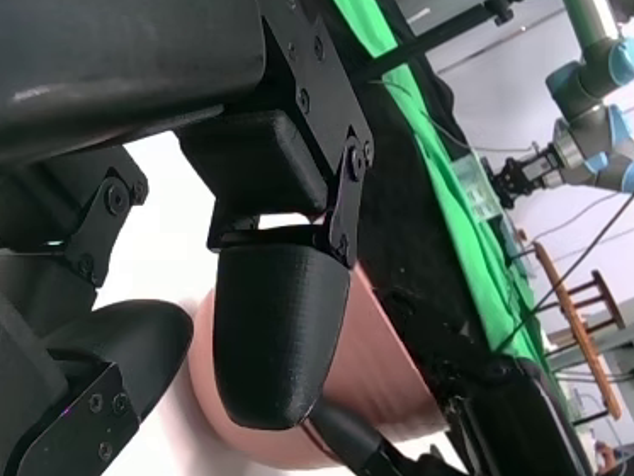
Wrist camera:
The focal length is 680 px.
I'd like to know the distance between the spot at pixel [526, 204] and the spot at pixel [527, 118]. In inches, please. 11.3 inches
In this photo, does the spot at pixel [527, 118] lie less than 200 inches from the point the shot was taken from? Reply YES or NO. YES
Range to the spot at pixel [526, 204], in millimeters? 2290 millimeters
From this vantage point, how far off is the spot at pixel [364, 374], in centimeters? 28.4 centimeters
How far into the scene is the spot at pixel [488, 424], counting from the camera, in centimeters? 26.8 centimeters
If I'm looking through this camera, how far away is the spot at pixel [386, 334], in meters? 0.276 meters
